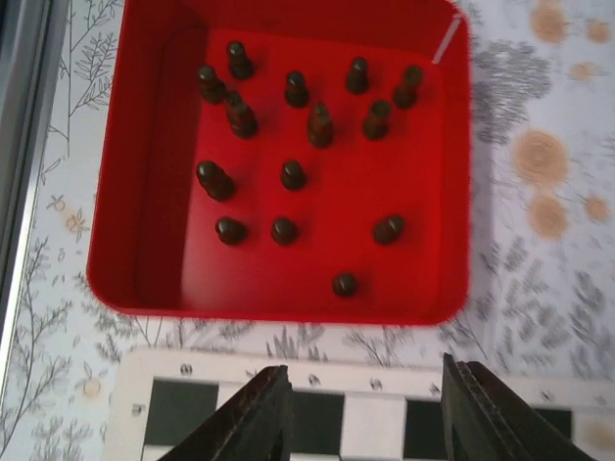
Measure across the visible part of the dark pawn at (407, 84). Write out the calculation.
True span ≈ 2.9 cm
Edge pixels: (401, 107), (414, 65)
Span in the image = √((414 − 401)² + (107 − 65)²) = 44 px
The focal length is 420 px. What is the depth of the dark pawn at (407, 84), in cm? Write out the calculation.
Depth = focal length × true span / span in the image = 420 × 2.9 / 44 = 27.7 cm
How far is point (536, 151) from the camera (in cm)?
29.4
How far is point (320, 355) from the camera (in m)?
0.255
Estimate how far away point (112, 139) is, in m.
0.206
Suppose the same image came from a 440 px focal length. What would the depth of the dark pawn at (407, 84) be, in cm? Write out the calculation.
Depth = focal length × true span / span in the image = 440 × 2.9 / 44 = 29.0 cm
